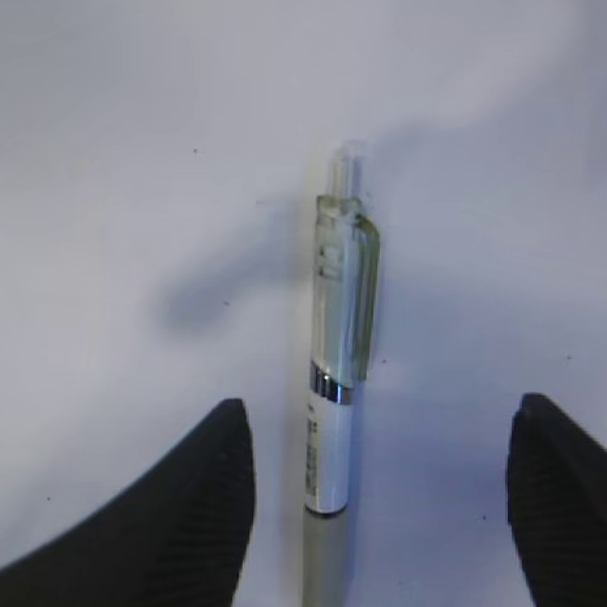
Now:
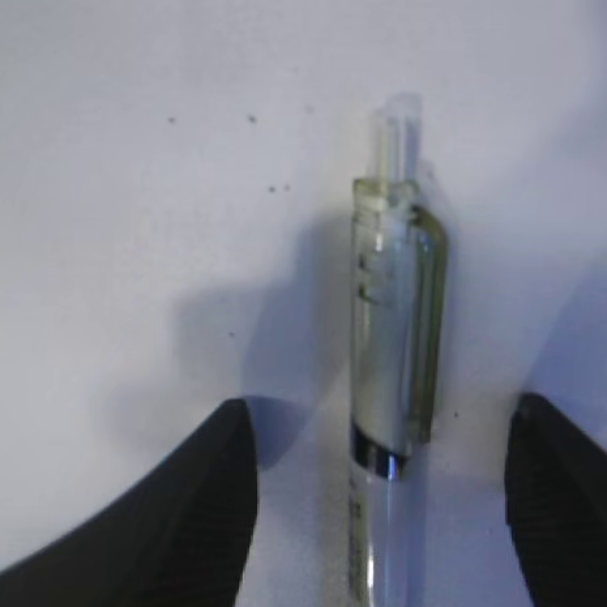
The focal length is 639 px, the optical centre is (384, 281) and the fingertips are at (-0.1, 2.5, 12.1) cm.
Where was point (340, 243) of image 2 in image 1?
[306, 239]
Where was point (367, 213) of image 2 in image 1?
[326, 218]
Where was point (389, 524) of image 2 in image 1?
[337, 437]
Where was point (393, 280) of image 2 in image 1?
[342, 263]
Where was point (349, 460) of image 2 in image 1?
[308, 391]
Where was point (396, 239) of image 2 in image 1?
[345, 236]
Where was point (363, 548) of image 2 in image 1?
[318, 455]
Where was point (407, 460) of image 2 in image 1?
[350, 390]
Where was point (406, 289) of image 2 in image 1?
[351, 269]
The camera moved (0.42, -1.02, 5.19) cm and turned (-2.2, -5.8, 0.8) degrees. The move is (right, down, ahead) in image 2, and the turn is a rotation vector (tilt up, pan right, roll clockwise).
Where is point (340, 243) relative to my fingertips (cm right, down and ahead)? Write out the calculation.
Same point in image 1: (306, 239)
Lens distortion: small
Without the rotation = (306, 239) rotated by (2.2, 5.8, -0.8) degrees = (370, 215)
Shift in x = 370 - 340 = 30 px
Pixels from centre = 370 - 384 = -14 px
Depth = (focal length * move right - pixels from centre * move ahead) / shift = (639 * 0.42 - (-14) * 5.19) / 30 = (268.38 - (-72.66)) / 30 = 341.04 / 30 = 11.4 cm
Right of the camera = (x - centre x) * depth / focal length = (340 - 384) * 11.4 / 639 = -0.8 cm
Down from the camera = (y - centre y) * depth / focal length = (243 - 281) * 11.4 / 639 = -0.7 cm
From the fingertips = (right, down, depth) - fingertips = (-0.8, -0.7, 11.4) - (-0.1, 2.5, 12.1) = (-0.7, -3.2, -0.7) cm
Between the fingers? no
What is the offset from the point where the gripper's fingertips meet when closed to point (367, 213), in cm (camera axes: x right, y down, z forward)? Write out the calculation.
Same point in image 1: (326, 218)
Lens distortion: small
Without the rotation = (326, 218) rotated by (2.2, 5.8, -0.8) degrees = (390, 194)
Shift in x = 390 - 367 = 23 px
Pixels from centre = 390 - 384 = 6 px
Depth = (focal length * move right - pixels from centre * move ahead) / shift = (639 * 0.42 - 6 * 5.19) / 23 = (268.38 - 31.14) / 23 = 237.24 / 23 = 10.3 cm
Right of the camera = (x - centre x) * depth / focal length = (367 - 384) * 10.3 / 639 = -0.3 cm
Down from the camera = (y - centre y) * depth / focal length = (213 - 281) * 10.3 / 639 = -1.1 cm
From the fingertips = (right, down, depth) - fingertips = (-0.3, -1.1, 10.3) - (-0.1, 2.5, 12.1) = (-0.2, -3.6, -1.8) cm
Between the fingers? no
